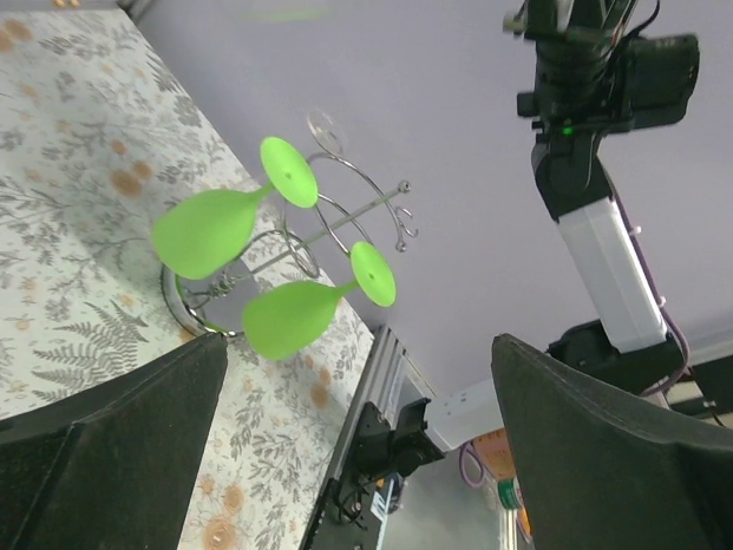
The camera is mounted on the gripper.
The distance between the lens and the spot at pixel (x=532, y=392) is 11.2 centimeters.
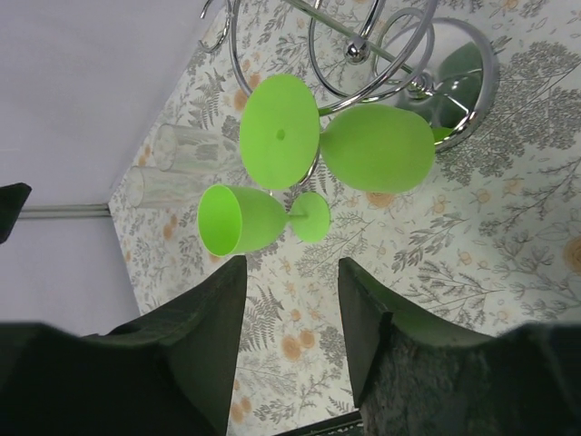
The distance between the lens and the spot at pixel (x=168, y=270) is 81.3 centimeters.
